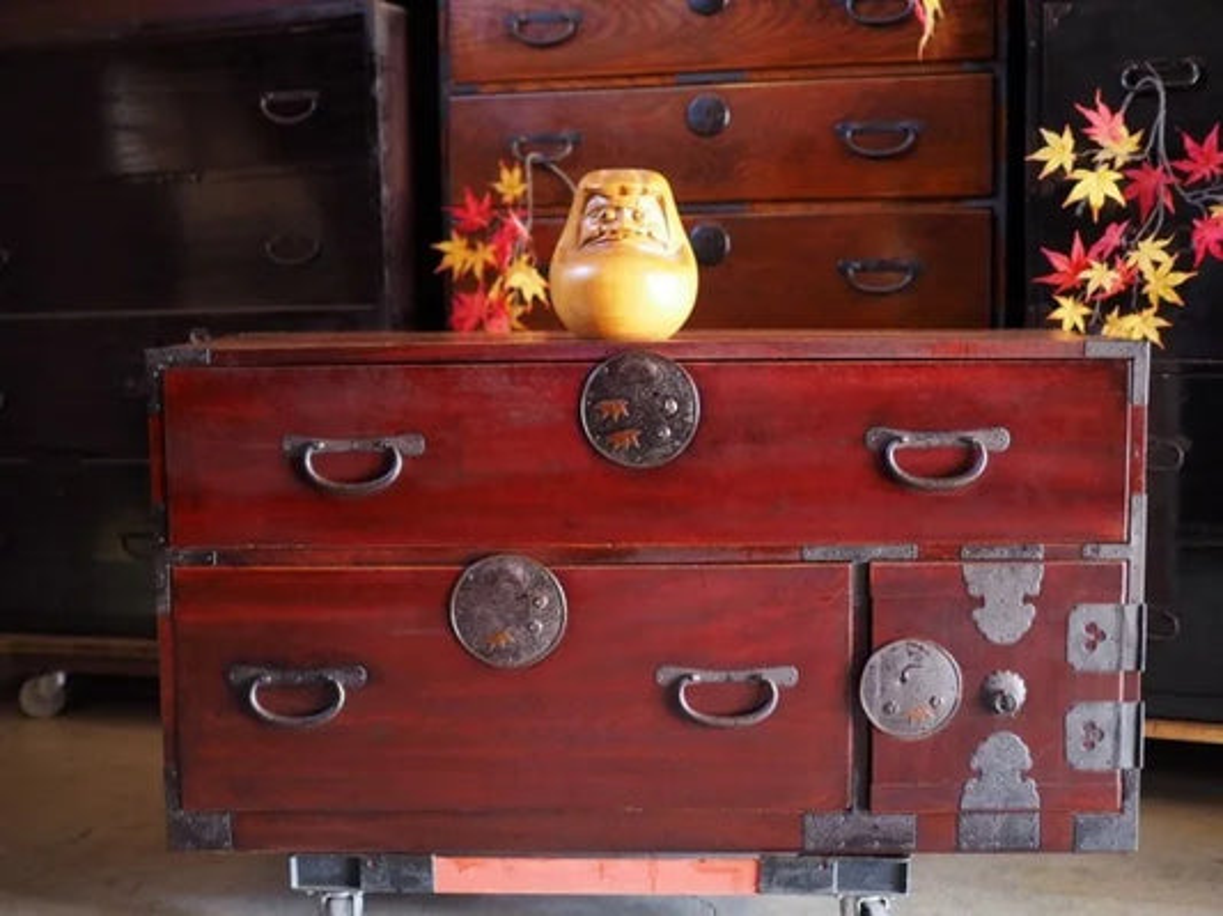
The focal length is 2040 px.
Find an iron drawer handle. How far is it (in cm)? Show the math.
Pixel: (728, 678)
Edges: (655, 678), (797, 682)
Span in pixels = √((797 − 655)² + (682 − 678)²) = 142 px
Physical span ≈ 16.0 cm
Depth = focal length × physical span / span in pixels = 2040 × 16.0 / 142 = 229.9 cm
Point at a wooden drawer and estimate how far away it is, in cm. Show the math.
Pixel: (590, 497)
Edges: (170, 455), (1127, 448)
Span in pixels = √((1127 − 170)² + (455 − 448)²) = 957 px
Physical span ≈ 107.0 cm
Depth = focal length × physical span / span in pixels = 2040 × 107.0 / 957 = 228.1 cm
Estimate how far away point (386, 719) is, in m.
2.327
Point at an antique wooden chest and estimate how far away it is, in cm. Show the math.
Pixel: (652, 593)
Edges: (164, 593), (1141, 593)
Span in pixels = 1141 − 164 = 977 px
Physical span ≈ 110.0 cm
Depth = focal length × physical span / span in pixels = 2040 × 110.0 / 977 = 229.7 cm
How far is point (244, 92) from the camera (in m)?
3.016
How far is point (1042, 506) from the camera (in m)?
2.275
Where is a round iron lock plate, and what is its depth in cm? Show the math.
Pixel: (639, 409)
Edges: (583, 396), (696, 423)
Span in pixels = √((696 − 583)² + (423 − 396)²) = 116 px
Physical span ≈ 12.8 cm
Depth = focal length × physical span / span in pixels = 2040 × 12.8 / 116 = 225.1 cm
